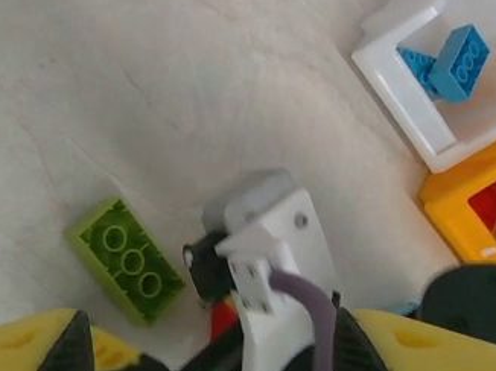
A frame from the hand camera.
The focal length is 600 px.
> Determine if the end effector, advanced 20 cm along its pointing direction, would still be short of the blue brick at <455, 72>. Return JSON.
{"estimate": true}
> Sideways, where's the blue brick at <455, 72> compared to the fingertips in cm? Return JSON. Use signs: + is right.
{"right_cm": 19.4}
